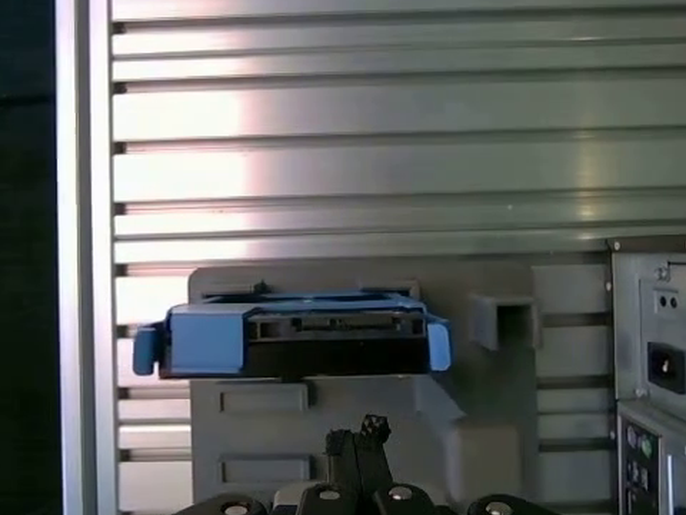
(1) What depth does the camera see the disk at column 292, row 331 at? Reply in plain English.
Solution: The disk at column 292, row 331 lies at roughly 21 cm from the camera.
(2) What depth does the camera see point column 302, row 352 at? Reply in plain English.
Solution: Point column 302, row 352 lies at roughly 21 cm from the camera.
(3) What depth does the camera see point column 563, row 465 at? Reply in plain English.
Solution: Point column 563, row 465 lies at roughly 37 cm from the camera.
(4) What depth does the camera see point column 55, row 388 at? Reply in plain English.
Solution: Point column 55, row 388 lies at roughly 116 cm from the camera.
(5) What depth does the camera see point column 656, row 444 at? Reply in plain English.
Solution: Point column 656, row 444 lies at roughly 32 cm from the camera.
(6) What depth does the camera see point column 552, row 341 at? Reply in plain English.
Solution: Point column 552, row 341 lies at roughly 37 cm from the camera.
